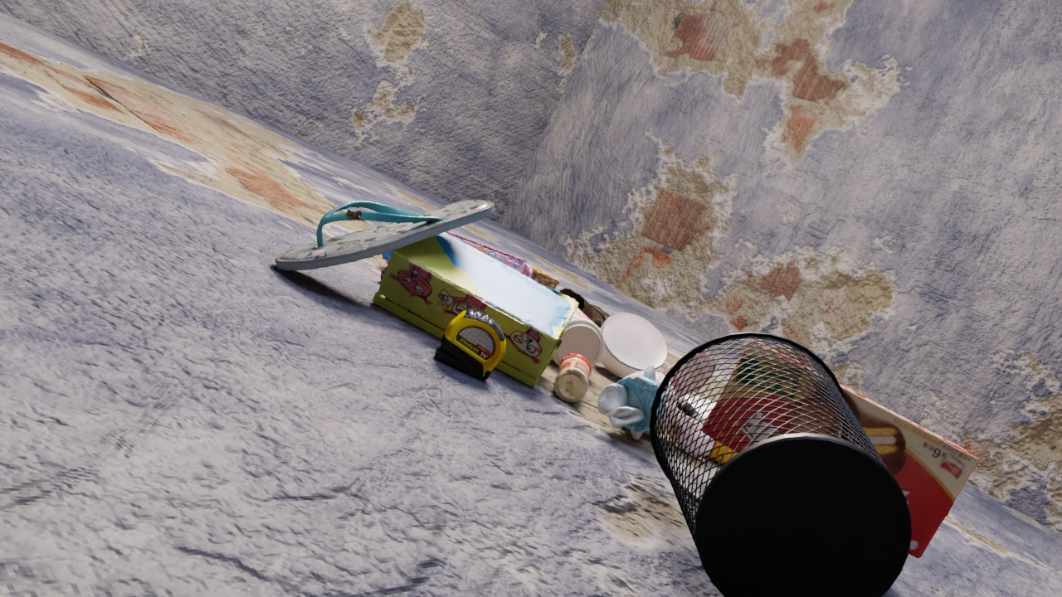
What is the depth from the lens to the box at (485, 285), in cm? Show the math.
Edge pixels: (389, 255), (558, 348)
Actual size across the view ≈ 23.3 cm
Size in pixels = √((558 - 389)² + (348 - 255)²) = 193 px
Focal length ≈ 760 px
Depth = focal length · actual size / size in pixels = 760 · 23.3 / 193 = 91.8 cm
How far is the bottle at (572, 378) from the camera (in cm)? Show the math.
Edge pixels: (581, 354), (565, 402)
Actual size across the view ≈ 6.1 cm
Size in pixels = √((581 - 565)² + (402 - 354)²) = 51 px
Depth = focal length · actual size / size in pixels = 760 · 6.1 / 51 = 90.9 cm
